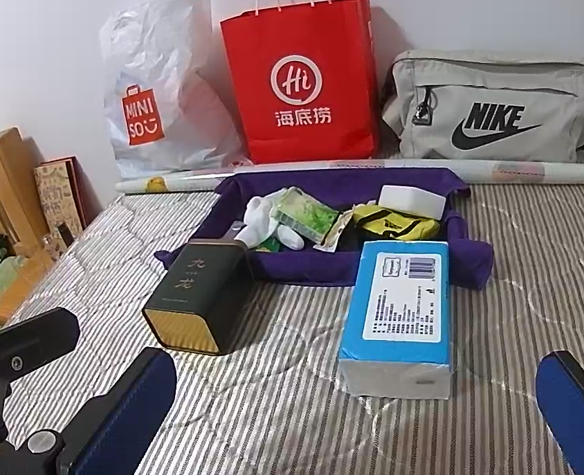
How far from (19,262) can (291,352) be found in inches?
40.51

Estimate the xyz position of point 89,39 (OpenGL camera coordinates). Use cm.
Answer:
(-47.8, 43.9, -82.1)

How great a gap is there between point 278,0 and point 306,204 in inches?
16.45

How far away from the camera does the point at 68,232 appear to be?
947mm

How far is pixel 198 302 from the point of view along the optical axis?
411 millimetres

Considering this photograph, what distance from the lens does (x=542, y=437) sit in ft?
0.923

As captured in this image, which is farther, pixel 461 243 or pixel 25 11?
pixel 25 11

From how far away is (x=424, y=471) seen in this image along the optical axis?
0.953 ft

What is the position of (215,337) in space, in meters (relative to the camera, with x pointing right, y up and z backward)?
(-0.079, -0.100, -0.419)

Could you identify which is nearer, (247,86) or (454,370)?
(454,370)

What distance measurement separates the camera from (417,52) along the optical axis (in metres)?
0.614

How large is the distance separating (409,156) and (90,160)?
80.5cm

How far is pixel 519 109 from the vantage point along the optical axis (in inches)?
22.00

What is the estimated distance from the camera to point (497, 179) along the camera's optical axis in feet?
1.916

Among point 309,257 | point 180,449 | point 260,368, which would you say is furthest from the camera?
point 309,257

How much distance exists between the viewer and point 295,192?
570 millimetres

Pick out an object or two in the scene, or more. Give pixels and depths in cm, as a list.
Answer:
- striped mattress (556,313): 38.0 cm
- blue tissue pack (404,313): 35.3 cm
- green packet (307,216): 54.2 cm
- purple cloth (321,268): 47.8 cm
- dark tin (200,296): 41.9 cm
- white block (412,199): 48.4 cm

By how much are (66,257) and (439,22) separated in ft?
2.500
